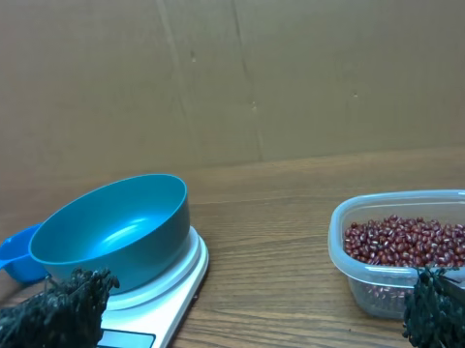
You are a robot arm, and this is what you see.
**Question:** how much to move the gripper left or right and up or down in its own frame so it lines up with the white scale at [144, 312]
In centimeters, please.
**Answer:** 11.7 centimeters left / 18.3 centimeters down

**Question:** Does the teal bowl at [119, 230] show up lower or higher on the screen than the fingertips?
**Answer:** higher

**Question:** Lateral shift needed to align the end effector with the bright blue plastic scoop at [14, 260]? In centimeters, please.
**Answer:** 31.4 centimeters left

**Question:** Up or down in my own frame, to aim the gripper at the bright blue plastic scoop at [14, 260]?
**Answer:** down

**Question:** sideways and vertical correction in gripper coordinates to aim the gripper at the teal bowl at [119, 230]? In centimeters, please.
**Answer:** 18.9 centimeters left / 16.9 centimeters down

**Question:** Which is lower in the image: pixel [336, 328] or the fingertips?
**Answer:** pixel [336, 328]

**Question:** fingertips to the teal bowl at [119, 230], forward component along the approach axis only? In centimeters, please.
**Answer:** 26.9 centimeters

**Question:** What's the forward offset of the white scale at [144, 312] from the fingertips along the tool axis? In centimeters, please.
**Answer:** 15.0 centimeters

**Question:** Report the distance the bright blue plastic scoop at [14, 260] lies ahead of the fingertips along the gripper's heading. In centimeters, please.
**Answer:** 23.6 centimeters

